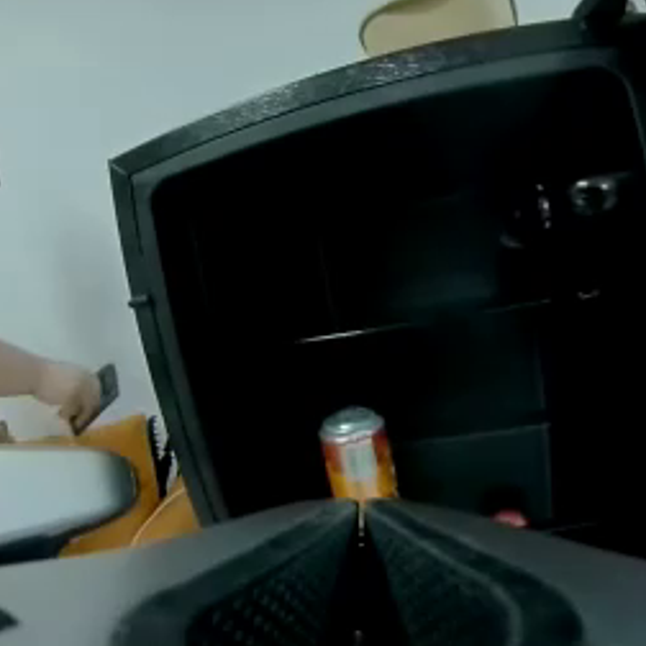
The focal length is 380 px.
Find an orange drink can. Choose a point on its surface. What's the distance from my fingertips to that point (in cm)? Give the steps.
Where the fingertips would meet: pixel (333, 490), depth ≈ 10.7 cm
Orange drink can: pixel (355, 452), depth ≈ 33.1 cm
Forward = object depth - fingertip depth = 33.1 - 10.7 = 22.4 cm
Right of the fingertips ≈ 0.5 cm
Down from the fingertips ≈ 7.5 cm
Total distance = √(forward² + right² + down²) = √(22.4² + 0.5² + 7.5²) = 23.6 cm
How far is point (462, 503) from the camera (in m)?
0.543
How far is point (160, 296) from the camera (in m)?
0.255
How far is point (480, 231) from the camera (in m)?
0.488
